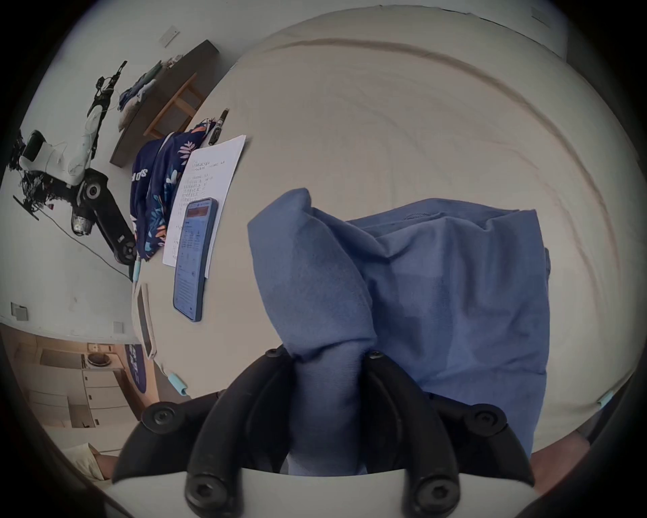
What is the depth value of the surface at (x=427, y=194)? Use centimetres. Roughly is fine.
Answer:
14
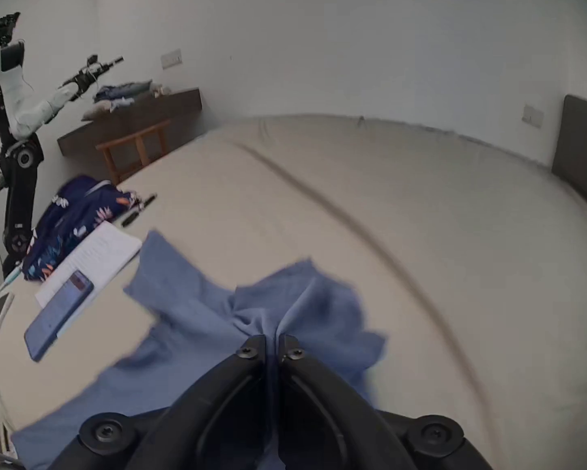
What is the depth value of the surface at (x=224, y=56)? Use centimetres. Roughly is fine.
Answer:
102
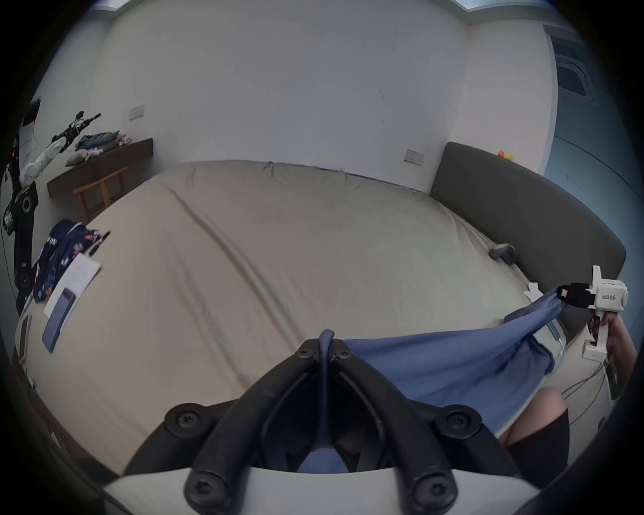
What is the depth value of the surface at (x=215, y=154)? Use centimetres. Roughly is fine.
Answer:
106
